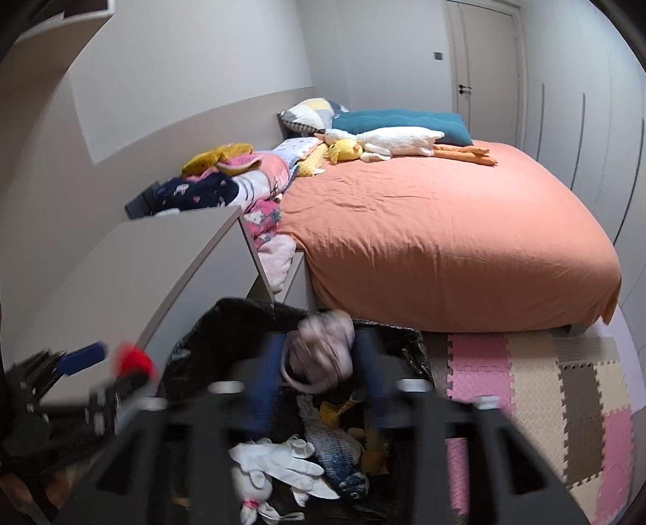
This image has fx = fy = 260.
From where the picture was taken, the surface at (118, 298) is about 33 centimetres away.
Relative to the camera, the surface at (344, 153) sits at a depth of 139 centimetres.
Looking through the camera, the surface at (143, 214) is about 70 centimetres away.
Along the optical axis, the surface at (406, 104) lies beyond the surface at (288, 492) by 204 centimetres.
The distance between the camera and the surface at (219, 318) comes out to 37 centimetres.
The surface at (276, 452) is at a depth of 34 centimetres.
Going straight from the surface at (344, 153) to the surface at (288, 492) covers 151 centimetres.
